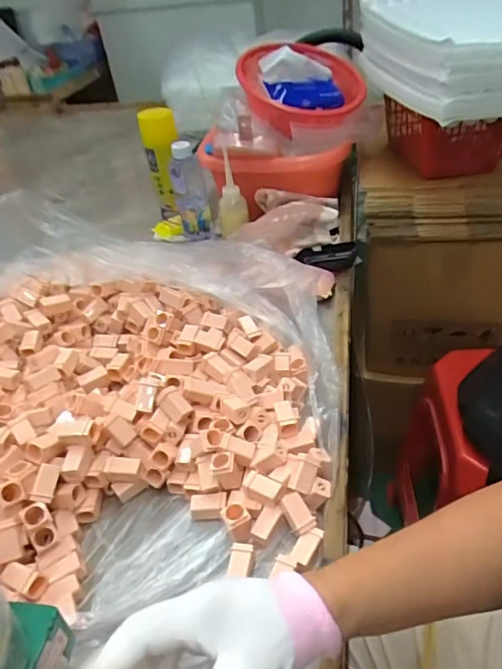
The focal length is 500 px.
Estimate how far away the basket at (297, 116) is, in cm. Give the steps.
Endpoints: (240, 86), (366, 86)
Actual size ≈ 22.1 cm
Size in pixels = 366 - 240 = 126 px
Depth = focal length · actual size / size in pixels = 500 · 22.1 / 126 = 87.7 cm
